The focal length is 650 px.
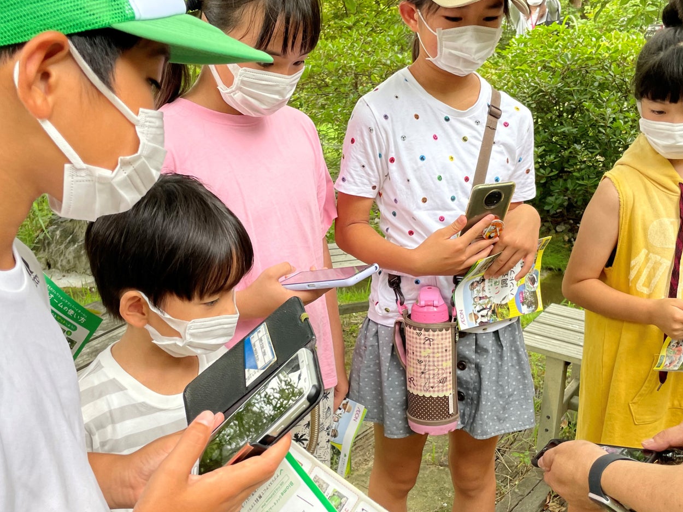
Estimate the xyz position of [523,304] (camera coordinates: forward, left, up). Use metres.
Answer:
(2.27, -0.64, -0.17)

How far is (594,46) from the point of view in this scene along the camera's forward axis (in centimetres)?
613

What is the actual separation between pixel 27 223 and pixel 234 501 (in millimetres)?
4384

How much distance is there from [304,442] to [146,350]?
1.84 ft

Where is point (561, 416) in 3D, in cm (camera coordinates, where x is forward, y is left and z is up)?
(337, -116, -84)

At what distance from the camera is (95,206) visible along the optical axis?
3.53 feet

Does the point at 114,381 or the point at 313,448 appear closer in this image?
the point at 114,381

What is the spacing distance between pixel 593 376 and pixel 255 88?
1617 mm

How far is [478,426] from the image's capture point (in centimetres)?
221

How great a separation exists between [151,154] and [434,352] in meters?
1.25

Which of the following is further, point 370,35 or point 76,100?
point 370,35

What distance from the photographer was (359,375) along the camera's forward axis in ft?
7.62

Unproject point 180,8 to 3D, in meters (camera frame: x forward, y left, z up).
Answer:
(1.07, 0.26, 0.40)

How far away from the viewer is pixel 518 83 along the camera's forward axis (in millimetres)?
6386

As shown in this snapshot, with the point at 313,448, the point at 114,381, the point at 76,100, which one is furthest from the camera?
the point at 313,448

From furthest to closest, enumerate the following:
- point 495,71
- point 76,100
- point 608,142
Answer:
point 495,71 → point 608,142 → point 76,100

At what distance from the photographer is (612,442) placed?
2369mm

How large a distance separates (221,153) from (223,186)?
0.35 feet

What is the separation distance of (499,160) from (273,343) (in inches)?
53.8

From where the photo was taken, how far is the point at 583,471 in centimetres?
153

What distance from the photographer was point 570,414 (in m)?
3.74

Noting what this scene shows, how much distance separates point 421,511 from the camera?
3.15 meters

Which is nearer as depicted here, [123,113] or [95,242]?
[123,113]
